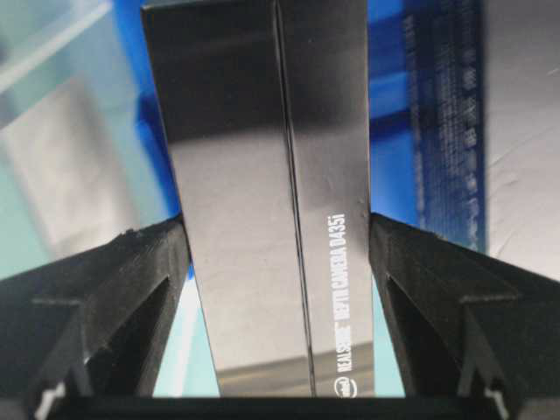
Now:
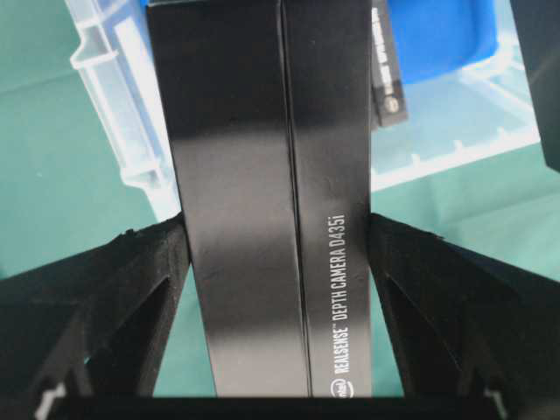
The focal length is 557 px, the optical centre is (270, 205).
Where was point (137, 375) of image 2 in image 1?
on the gripper
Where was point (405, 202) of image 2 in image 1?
hidden
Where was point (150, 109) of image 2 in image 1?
hidden
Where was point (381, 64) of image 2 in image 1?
out of view
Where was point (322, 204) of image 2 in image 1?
moved
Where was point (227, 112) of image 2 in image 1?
moved
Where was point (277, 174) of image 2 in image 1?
moved
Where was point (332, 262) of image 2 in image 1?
moved
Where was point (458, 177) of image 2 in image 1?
out of view
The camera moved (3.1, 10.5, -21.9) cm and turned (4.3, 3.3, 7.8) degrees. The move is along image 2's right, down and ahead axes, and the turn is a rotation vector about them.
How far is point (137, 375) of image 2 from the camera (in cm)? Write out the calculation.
Same point in image 1: it moves with the camera, so can't triangulate
Depth: about 12.6 cm
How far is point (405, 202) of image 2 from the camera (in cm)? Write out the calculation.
Same point in image 1: hidden, so can't triangulate
Depth: about 56.5 cm
